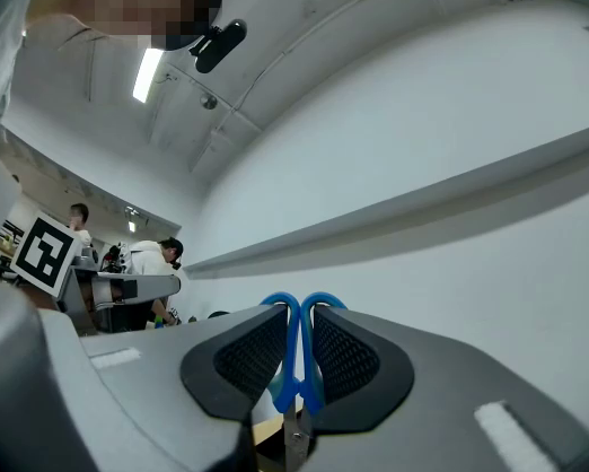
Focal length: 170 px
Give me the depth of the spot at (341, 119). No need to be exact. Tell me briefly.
The distance between the lens and the spot at (341, 119) is 85 centimeters.
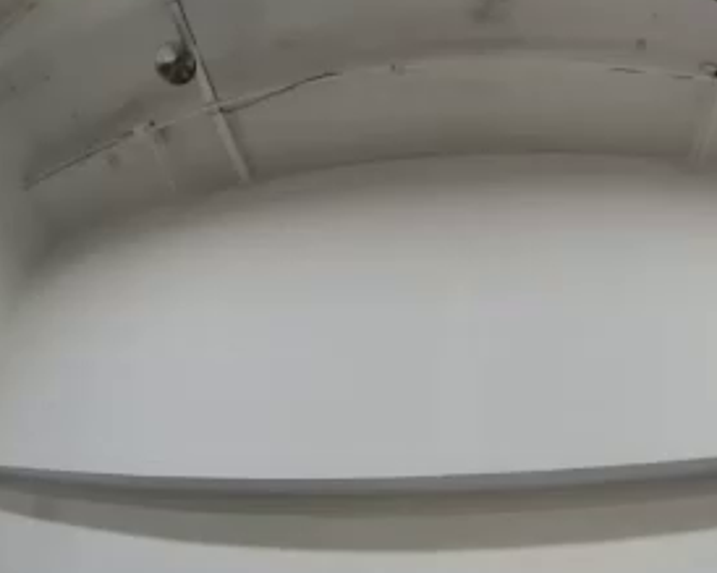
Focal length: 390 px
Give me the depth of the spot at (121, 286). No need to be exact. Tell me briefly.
The distance between the lens and the spot at (121, 286) is 182 centimeters.
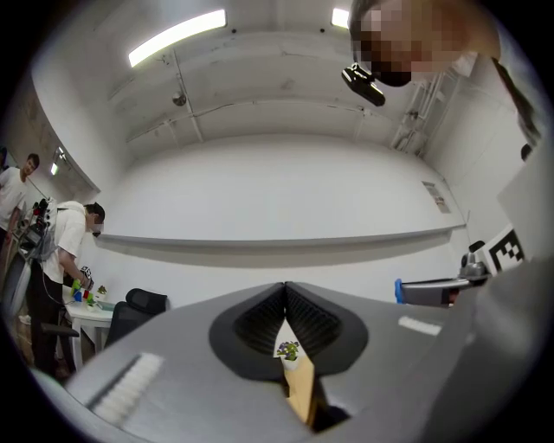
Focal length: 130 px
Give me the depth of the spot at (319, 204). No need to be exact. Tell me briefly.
The distance between the lens and the spot at (319, 204) is 96 centimeters.
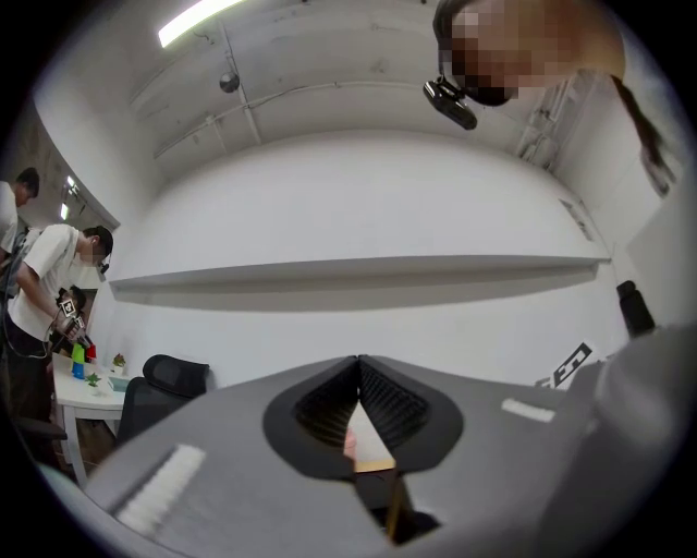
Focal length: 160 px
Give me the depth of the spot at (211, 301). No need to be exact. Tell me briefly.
The distance between the lens and the spot at (211, 301) is 70 centimeters.
